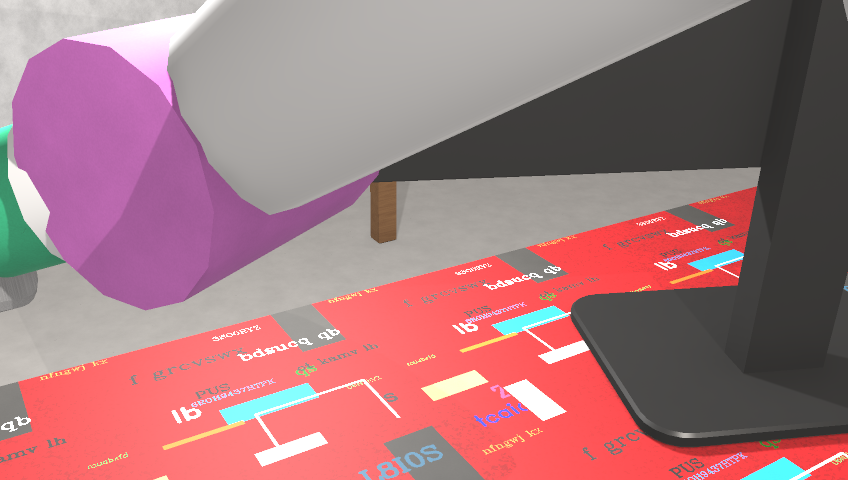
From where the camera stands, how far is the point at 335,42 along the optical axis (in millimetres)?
206

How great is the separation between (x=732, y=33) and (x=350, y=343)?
30.8 centimetres

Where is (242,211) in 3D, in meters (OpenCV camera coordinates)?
(-0.065, -0.010, 0.296)

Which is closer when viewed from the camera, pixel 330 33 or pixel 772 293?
pixel 330 33

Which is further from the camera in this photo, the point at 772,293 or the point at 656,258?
the point at 656,258

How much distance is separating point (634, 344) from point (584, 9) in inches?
16.47

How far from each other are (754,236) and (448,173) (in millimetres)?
194

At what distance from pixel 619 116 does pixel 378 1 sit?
301mm

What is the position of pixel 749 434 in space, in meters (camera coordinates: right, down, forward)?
(0.185, 0.111, 0.470)

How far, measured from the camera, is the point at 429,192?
2.615 metres

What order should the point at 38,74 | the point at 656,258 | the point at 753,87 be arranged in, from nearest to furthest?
the point at 38,74 → the point at 753,87 → the point at 656,258

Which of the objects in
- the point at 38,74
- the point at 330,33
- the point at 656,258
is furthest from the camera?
the point at 656,258

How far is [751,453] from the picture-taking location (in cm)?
46.6

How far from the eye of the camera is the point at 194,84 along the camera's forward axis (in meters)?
0.264

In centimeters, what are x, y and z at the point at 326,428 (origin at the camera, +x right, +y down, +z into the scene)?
(-5.7, 11.0, 48.1)

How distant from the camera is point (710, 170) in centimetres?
284.8

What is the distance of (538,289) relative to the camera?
64.2 cm

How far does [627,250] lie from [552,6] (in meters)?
0.565

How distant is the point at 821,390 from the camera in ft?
1.661

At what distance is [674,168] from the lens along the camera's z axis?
48.3cm

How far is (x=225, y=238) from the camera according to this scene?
0.294 meters

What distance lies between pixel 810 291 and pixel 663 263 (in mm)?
188
